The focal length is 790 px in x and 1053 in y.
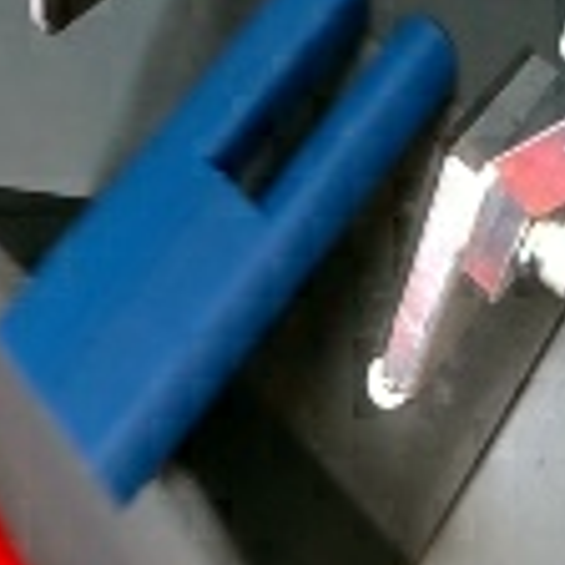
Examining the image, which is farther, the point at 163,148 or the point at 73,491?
the point at 73,491

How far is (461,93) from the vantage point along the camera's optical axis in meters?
0.18

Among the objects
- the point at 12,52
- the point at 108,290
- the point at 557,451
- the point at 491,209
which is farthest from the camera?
the point at 12,52

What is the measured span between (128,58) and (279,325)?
3.11 inches

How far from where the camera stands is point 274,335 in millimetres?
202

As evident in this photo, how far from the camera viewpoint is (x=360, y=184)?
0.545ft

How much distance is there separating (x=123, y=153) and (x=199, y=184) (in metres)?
0.07

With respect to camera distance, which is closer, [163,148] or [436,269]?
[436,269]

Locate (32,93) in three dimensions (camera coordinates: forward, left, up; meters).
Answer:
(0.247, 0.080, 0.046)

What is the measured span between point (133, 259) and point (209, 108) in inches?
1.21

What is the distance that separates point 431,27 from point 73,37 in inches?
4.65

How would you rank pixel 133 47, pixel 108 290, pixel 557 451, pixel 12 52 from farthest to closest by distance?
pixel 12 52
pixel 133 47
pixel 557 451
pixel 108 290

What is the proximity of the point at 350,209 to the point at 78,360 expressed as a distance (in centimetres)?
6.0

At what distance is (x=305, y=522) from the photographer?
0.17m

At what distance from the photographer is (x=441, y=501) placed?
184mm

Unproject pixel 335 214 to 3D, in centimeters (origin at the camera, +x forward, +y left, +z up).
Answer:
(16.4, -1.0, 1.0)

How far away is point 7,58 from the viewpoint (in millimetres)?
252

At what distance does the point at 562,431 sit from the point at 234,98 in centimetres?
9.0

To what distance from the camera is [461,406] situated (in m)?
0.18

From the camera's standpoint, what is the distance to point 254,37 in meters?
0.17

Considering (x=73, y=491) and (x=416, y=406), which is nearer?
(x=416, y=406)

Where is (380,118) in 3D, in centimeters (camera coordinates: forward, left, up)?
(16.7, -2.0, 2.5)

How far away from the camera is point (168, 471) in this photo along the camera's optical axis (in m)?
0.15
